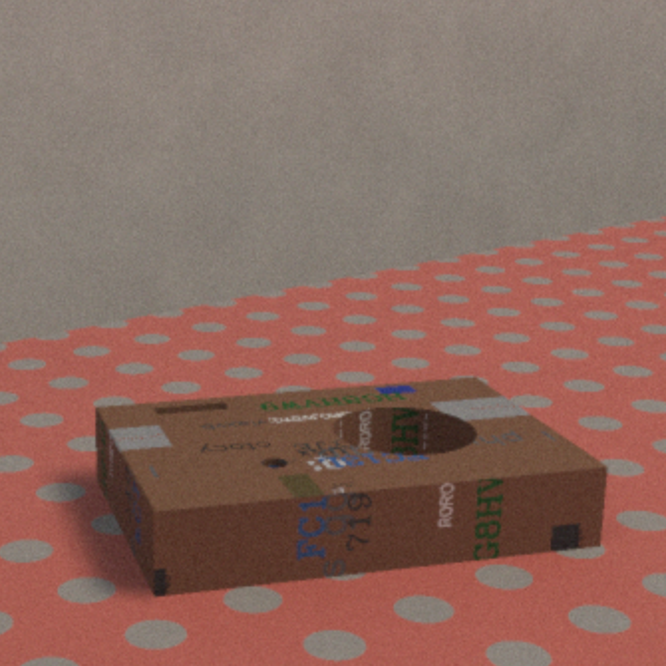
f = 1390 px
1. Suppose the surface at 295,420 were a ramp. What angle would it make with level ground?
~0 degrees
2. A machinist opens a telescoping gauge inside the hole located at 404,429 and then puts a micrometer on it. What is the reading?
~1.7 inches
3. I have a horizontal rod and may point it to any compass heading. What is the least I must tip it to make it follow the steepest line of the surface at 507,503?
~90 degrees
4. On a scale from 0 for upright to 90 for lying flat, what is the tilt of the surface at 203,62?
~0 degrees
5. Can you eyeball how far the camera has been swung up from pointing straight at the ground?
~75 degrees
